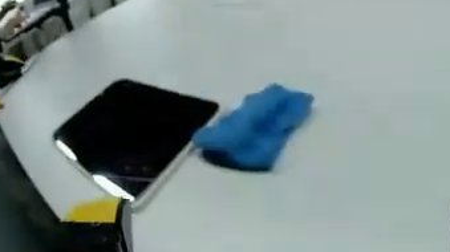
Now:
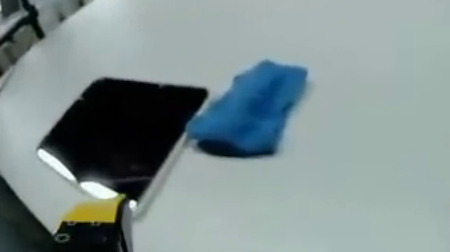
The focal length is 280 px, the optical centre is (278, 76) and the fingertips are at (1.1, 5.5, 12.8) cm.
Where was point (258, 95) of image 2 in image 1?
[263, 115]
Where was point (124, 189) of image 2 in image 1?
[129, 187]
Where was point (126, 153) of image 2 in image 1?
[136, 152]
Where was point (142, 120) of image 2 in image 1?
[155, 123]
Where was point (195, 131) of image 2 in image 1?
[201, 141]
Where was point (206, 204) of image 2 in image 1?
[202, 209]
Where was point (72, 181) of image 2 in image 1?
[83, 171]
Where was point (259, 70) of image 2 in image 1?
[267, 93]
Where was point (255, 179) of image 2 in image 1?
[254, 193]
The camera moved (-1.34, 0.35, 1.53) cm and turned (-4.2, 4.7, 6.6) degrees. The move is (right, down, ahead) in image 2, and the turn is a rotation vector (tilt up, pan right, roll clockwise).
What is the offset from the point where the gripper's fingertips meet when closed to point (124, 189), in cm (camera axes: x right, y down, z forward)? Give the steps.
Same point in image 1: (129, 187)
Lens distortion: too large to triangulate
Depth by eye ≈ 20.6 cm
Right of the camera ≈ -13.7 cm
Down from the camera ≈ 10.0 cm
Offset = (right, down, depth) - fingertips = (-13.7, 10.0, 20.6) - (1.1, 5.5, 12.8) = (-14.8, 4.5, 7.8) cm
Between the fingers? no
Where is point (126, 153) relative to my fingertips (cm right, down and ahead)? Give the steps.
Same point in image 1: (136, 152)
Lens distortion: too large to triangulate
Depth by eye ≈ 24.0 cm
Right of the camera ≈ -15.0 cm
Down from the camera ≈ 7.6 cm
Offset = (right, down, depth) - fingertips = (-15.0, 7.6, 24.0) - (1.1, 5.5, 12.8) = (-16.1, 2.1, 11.2) cm
Between the fingers? no
